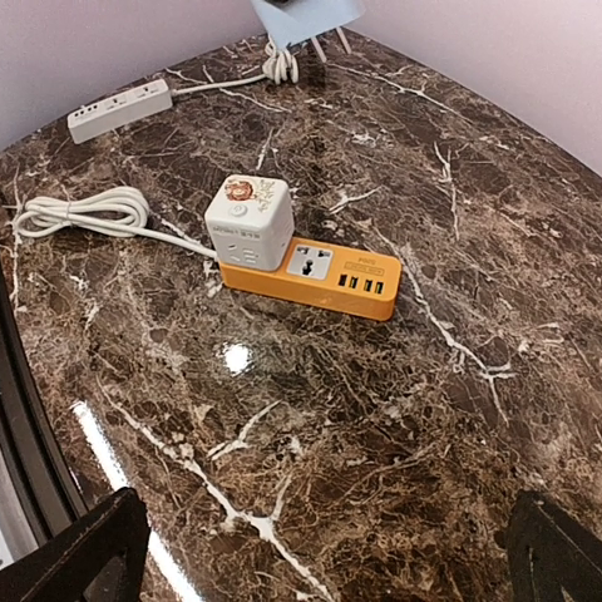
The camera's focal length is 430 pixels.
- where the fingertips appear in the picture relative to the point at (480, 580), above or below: Above.
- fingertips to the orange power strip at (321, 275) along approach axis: 27.4 centimeters.
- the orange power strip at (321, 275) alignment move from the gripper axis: Left by 0.7 centimeters; down by 4.9 centimeters.
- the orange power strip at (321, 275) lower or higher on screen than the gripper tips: Higher.
